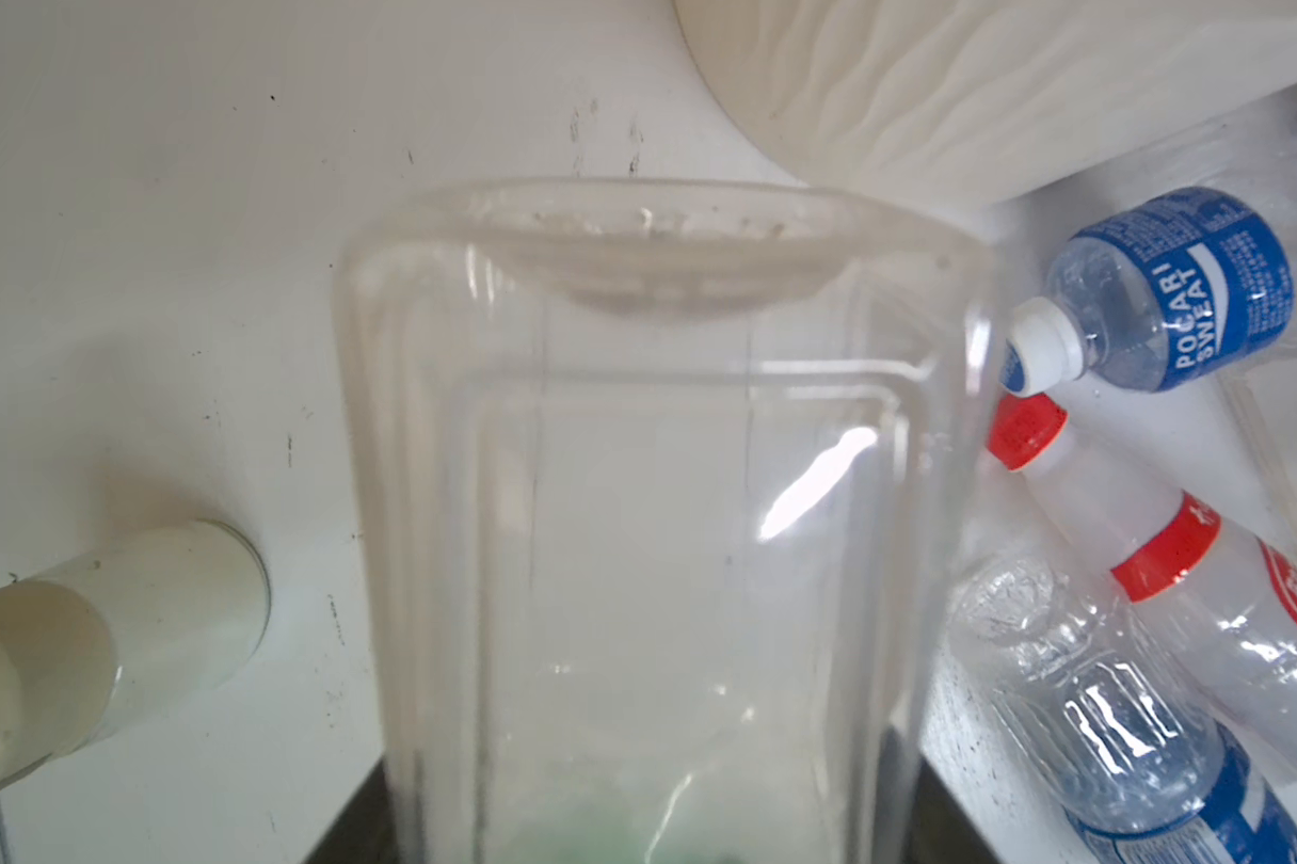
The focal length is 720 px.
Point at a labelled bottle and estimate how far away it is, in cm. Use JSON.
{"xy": [1164, 796], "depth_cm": 22.9}
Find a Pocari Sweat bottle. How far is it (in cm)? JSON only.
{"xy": [1206, 271], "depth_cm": 23.7}
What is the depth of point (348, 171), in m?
0.306
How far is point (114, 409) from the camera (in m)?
0.299
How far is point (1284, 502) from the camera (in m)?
0.291
